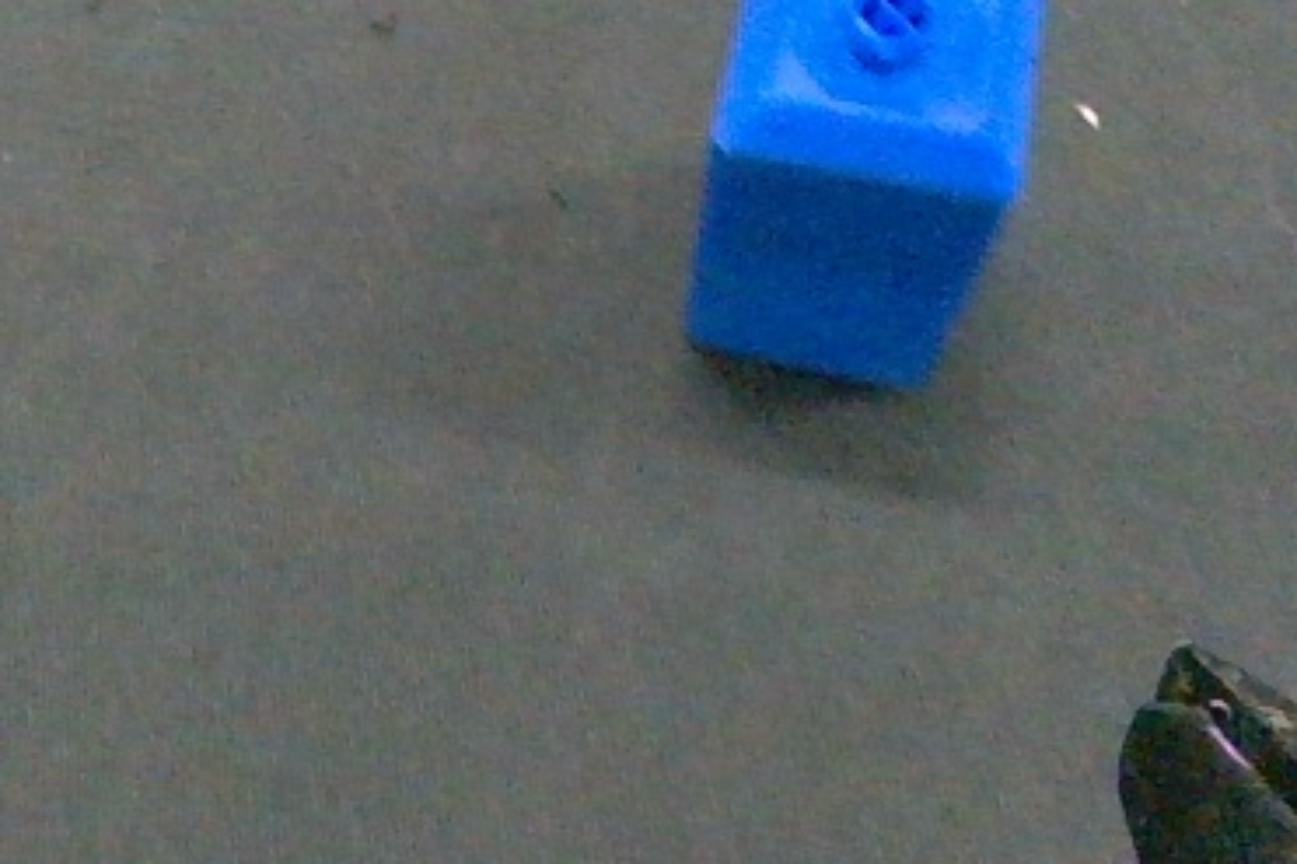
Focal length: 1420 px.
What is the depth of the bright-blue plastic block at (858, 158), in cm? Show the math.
Real size ≈ 4.7 cm
Opposite edges: (715, 135), (1022, 186)
Size in pixels = sqrt((1022 - 715)^2 + (186 - 135)^2) = 311 px
Distance from the camera = focal length * real size / size in pixels = 1420 * 4.7 / 311 = 21.5 cm
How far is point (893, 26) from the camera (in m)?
0.22
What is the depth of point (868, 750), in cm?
24.2
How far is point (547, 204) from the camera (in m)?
0.30
